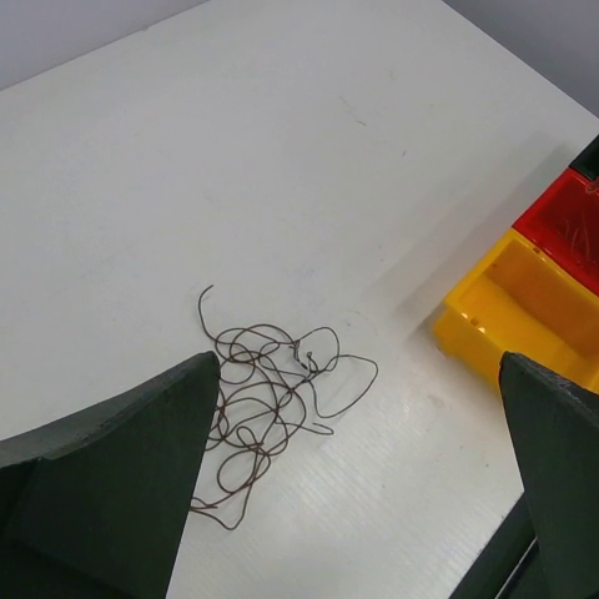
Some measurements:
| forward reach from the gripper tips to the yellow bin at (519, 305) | 264 mm |
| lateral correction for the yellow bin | Right |
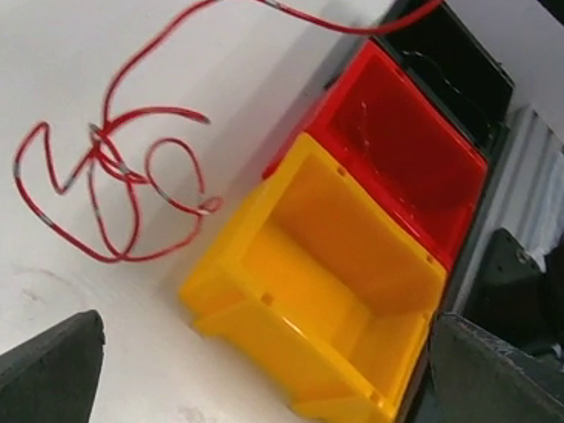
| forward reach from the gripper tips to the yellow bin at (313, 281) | 186 mm |
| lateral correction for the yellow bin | Right |
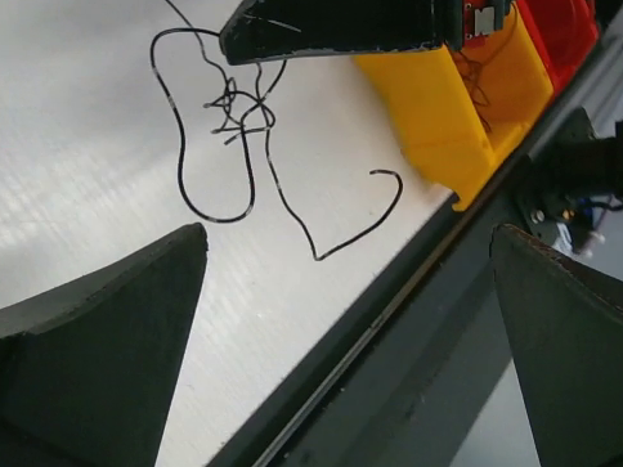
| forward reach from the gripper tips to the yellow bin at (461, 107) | 179 mm |
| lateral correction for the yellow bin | Right |
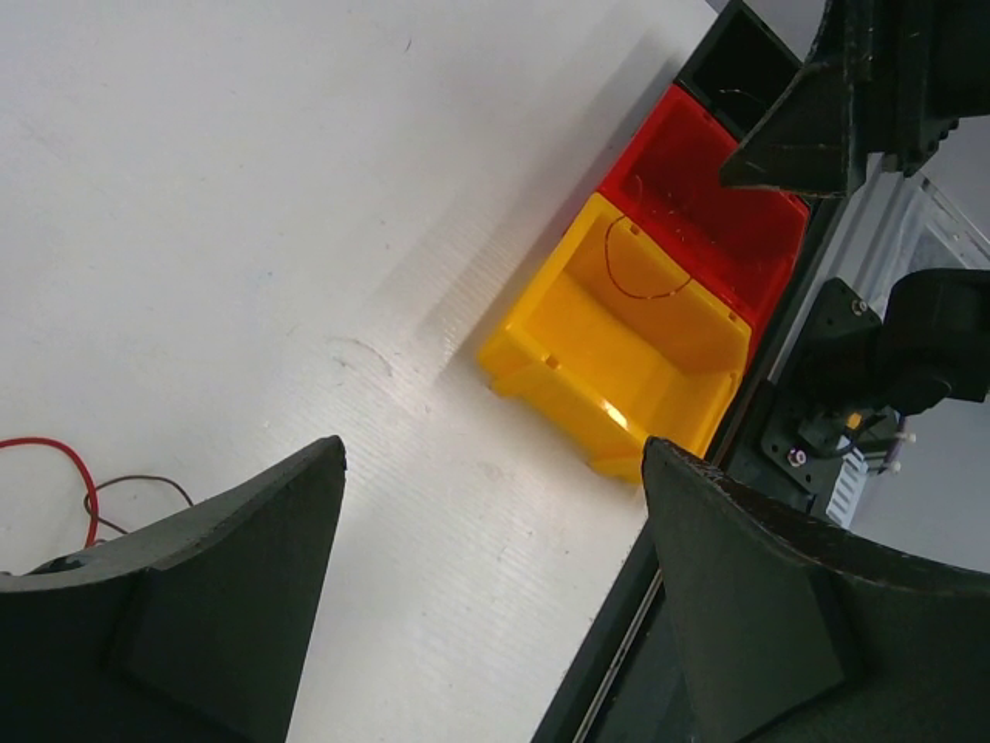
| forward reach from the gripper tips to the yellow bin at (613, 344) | 225 mm |
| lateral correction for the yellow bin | Right |
